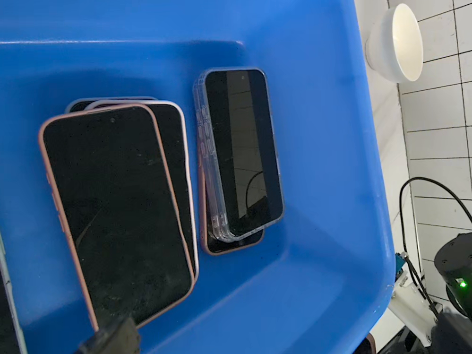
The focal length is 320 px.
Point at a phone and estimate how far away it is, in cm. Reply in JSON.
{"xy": [101, 148], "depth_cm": 21.9}
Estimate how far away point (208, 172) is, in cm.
29.0
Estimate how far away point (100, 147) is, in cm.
21.9
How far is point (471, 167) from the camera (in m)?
0.634
